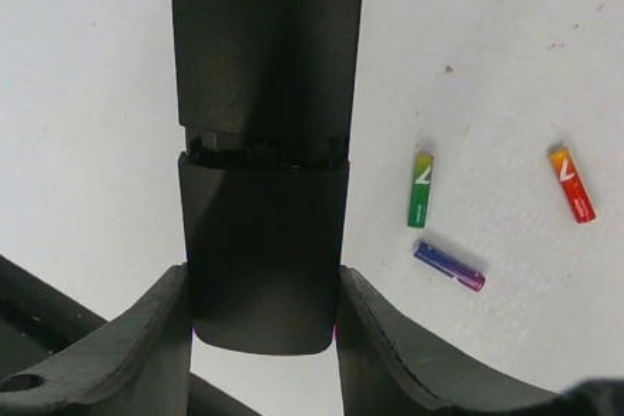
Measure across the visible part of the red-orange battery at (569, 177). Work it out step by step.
Actual size ≈ 4.3 cm
Opposite edges: (557, 150), (588, 221)
Apparent size = √((588 - 557)² + (221 - 150)²) = 77 px
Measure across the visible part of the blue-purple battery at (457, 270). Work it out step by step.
Actual size ≈ 4.3 cm
Opposite edges: (417, 248), (483, 285)
Apparent size = √((483 - 417)² + (285 - 248)²) = 76 px
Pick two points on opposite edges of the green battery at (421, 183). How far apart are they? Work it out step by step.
Actual size ≈ 4.3 cm
Opposite edges: (416, 227), (425, 154)
Apparent size = √((425 - 416)² + (227 - 154)²) = 74 px
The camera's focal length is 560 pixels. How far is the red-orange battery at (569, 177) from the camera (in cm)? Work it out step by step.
Depth = focal length · actual size / apparent size = 560 · 4.3 / 77 = 31.3 cm
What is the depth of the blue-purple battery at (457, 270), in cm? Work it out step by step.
Depth = focal length · actual size / apparent size = 560 · 4.3 / 76 = 31.7 cm
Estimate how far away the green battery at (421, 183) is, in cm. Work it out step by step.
Depth = focal length · actual size / apparent size = 560 · 4.3 / 74 = 32.5 cm
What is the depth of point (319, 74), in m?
0.12
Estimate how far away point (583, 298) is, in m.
0.32
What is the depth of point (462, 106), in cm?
32.4
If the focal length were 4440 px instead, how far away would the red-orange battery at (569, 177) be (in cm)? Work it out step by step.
Depth = focal length · actual size / apparent size = 4440 · 4.3 / 77 = 247.9 cm
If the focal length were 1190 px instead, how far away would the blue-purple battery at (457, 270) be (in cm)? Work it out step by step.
Depth = focal length · actual size / apparent size = 1190 · 4.3 / 76 = 67.3 cm
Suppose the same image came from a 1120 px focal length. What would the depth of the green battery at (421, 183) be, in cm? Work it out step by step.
Depth = focal length · actual size / apparent size = 1120 · 4.3 / 74 = 65.1 cm
